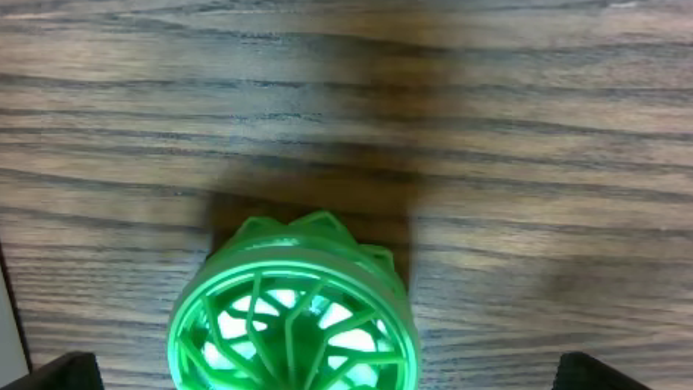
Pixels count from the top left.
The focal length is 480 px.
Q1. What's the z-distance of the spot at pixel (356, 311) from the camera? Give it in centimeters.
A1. about 9.0 centimeters

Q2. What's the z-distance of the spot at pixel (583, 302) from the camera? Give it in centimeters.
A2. about 11.5 centimeters

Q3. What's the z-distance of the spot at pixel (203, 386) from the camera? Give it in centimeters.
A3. about 9.5 centimeters

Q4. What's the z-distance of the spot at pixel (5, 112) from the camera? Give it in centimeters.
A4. about 10.1 centimeters

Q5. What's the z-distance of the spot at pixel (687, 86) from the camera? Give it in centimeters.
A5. about 9.8 centimeters

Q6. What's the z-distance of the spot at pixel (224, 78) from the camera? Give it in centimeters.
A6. about 9.8 centimeters

